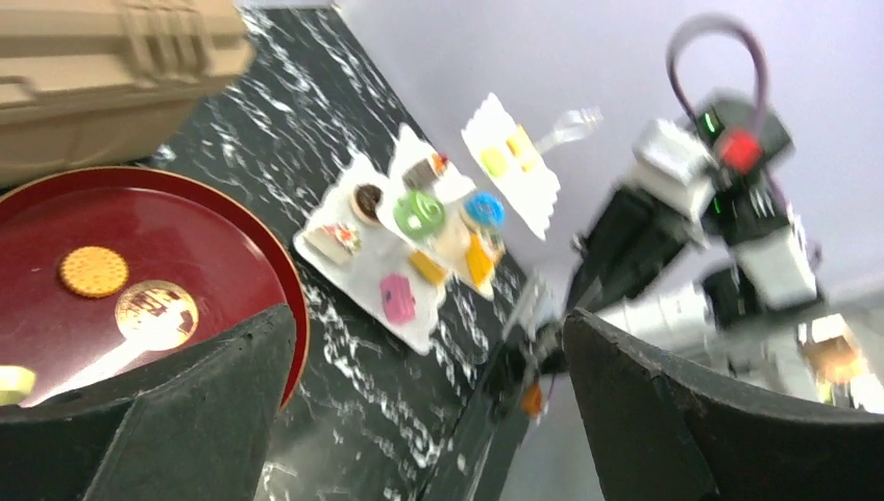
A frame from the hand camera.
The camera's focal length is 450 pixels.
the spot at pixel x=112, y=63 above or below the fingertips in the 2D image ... Above.
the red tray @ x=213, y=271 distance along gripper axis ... 217 millimeters.
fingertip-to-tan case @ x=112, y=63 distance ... 305 millimeters.
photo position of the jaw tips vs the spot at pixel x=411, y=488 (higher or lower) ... Higher.
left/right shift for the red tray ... 239 millimeters left.
